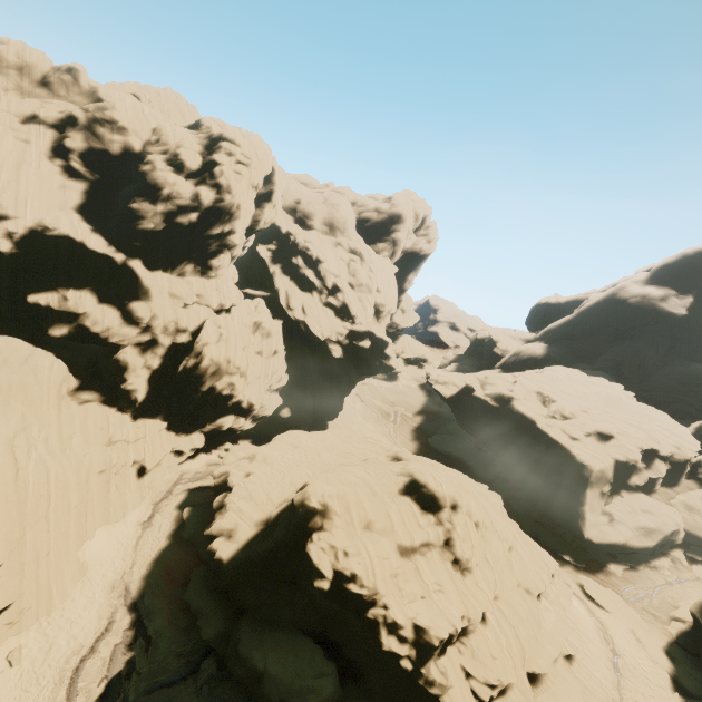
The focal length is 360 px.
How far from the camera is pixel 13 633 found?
20.2 meters

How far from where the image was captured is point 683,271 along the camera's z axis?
73567 millimetres

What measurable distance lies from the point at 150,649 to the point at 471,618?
19.3 meters

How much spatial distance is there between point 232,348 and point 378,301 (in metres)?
33.4

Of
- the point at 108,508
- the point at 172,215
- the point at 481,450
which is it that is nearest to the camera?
the point at 108,508

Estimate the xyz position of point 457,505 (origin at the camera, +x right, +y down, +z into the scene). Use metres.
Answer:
(7.13, 10.34, 23.85)

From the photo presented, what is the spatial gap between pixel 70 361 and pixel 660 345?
298 feet

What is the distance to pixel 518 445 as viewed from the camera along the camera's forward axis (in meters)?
50.7

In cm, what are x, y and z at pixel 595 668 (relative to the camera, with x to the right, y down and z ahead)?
(1819, 2358, 2642)

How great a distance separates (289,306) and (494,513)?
3997 cm

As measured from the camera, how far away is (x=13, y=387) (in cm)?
2778

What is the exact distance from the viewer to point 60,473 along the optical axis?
23.7 m

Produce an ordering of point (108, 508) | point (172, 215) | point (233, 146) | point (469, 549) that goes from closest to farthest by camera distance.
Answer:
point (469, 549) < point (108, 508) < point (172, 215) < point (233, 146)

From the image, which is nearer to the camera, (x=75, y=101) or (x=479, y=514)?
(x=479, y=514)

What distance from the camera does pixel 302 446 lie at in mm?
35862

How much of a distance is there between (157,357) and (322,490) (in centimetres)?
2461

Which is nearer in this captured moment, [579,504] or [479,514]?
[479,514]

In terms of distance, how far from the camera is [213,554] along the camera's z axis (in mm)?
23916

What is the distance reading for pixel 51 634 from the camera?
20948 mm

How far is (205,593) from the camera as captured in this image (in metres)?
24.1

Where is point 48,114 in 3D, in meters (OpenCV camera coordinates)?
(-30.99, -24.25, 36.59)

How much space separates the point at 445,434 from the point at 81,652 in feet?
209

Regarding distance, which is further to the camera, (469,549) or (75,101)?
(75,101)
